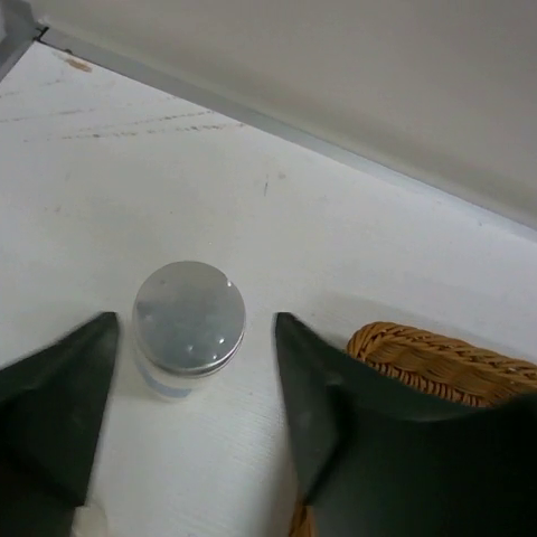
Query: Give the depth of the grey-lidded jar at (x=188, y=310) relative to the camera. A rough figure will do.
Result: About 22 centimeters
